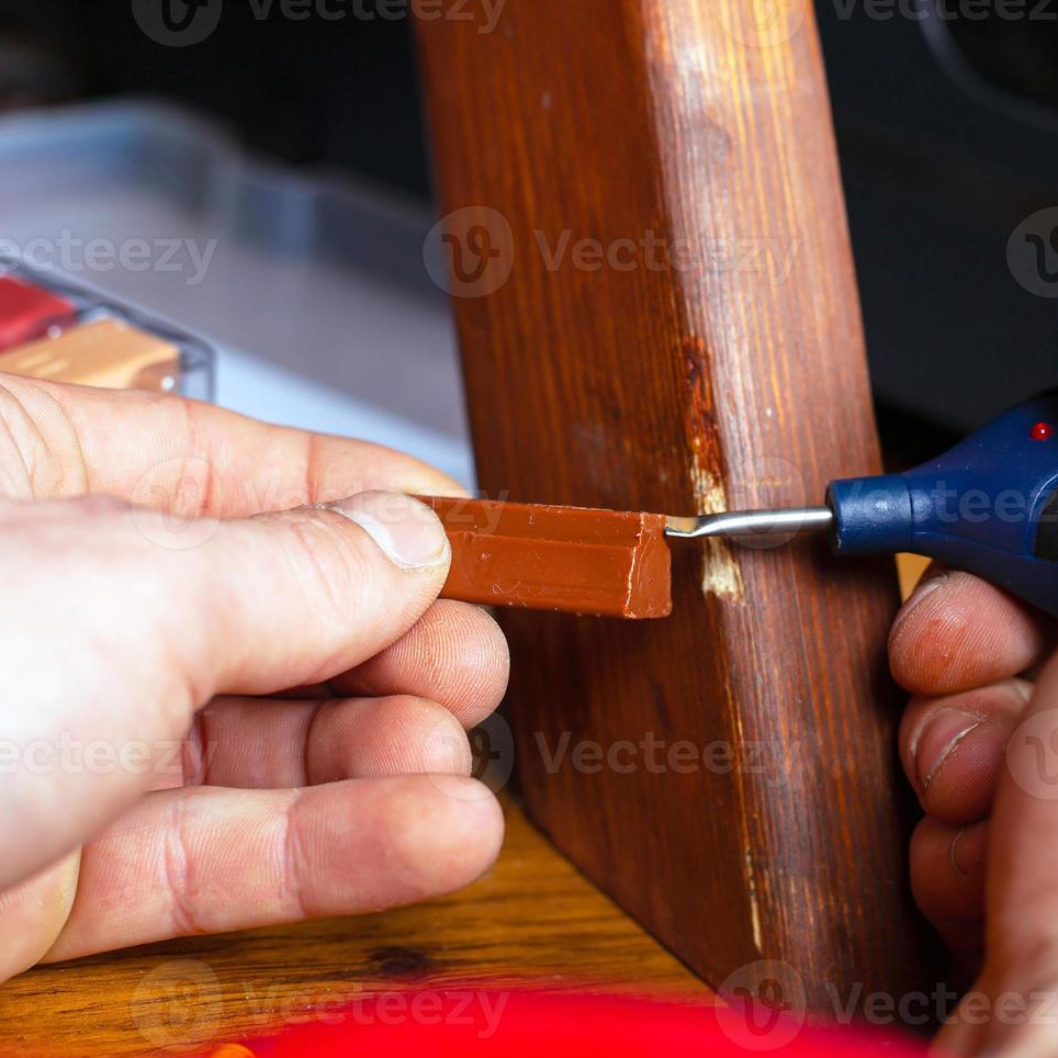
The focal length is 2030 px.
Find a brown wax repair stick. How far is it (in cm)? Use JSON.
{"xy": [556, 559], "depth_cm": 26.5}
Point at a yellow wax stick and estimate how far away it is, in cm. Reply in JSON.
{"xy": [93, 358], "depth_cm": 32.4}
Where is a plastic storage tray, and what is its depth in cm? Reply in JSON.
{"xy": [195, 257], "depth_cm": 48.5}
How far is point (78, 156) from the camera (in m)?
0.50
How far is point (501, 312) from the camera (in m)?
0.31
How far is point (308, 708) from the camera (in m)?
0.29
